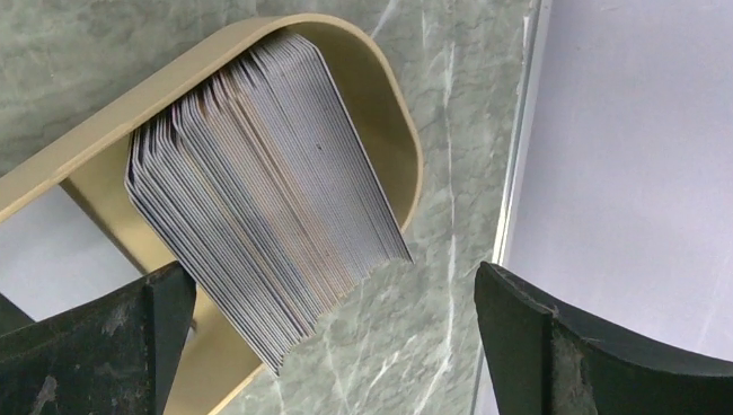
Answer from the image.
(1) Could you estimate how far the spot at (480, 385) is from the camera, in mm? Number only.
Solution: 368
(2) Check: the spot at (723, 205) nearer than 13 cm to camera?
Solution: No.
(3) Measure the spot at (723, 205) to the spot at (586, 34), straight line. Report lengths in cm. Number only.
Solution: 12.9
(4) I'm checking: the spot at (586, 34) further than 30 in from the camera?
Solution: No.
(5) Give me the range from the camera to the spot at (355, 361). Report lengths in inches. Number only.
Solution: 10.9
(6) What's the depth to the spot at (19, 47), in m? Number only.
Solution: 0.146
